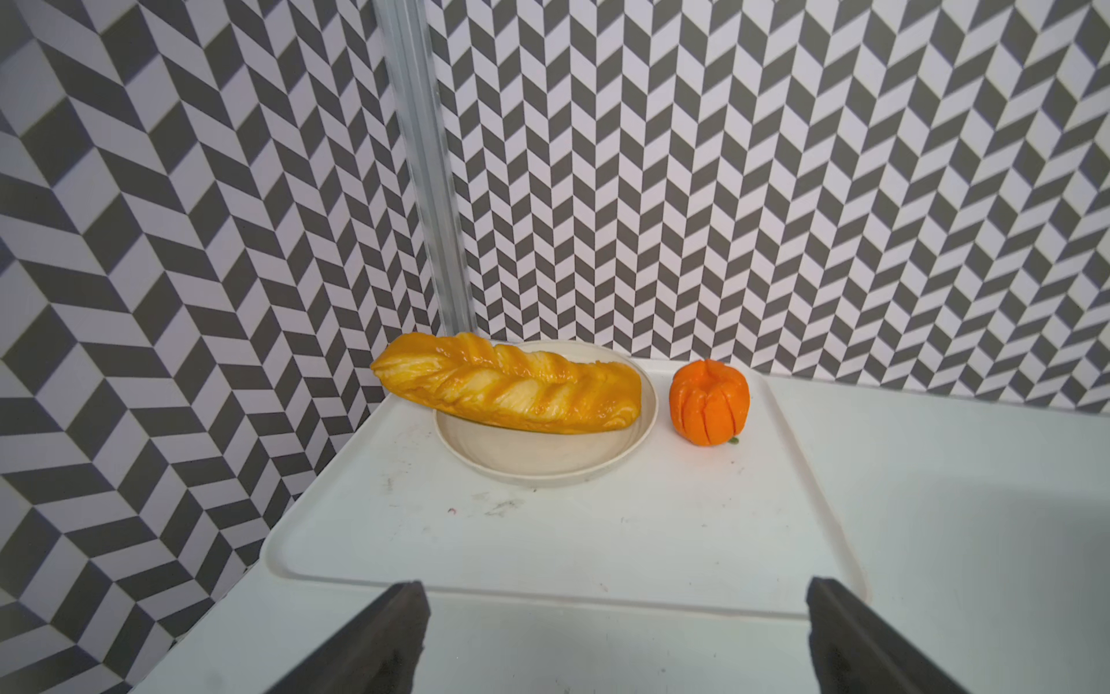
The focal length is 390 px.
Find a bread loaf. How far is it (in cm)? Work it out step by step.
Position in the image: (510, 390)
Opposite edges: (376, 359), (641, 411)
Apparent size = √((641 − 376)² + (411 − 359)²) = 270 px
Physical size ≈ 23.0 cm
Depth = focal length × physical size / apparent size = 390 × 23.0 / 270 = 33.2 cm
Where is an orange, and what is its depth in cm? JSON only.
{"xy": [710, 402], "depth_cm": 32.4}
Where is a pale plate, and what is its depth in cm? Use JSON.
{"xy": [541, 462], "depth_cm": 32.0}
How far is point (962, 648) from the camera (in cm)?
21.5
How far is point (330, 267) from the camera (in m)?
0.338
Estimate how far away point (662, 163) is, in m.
0.402
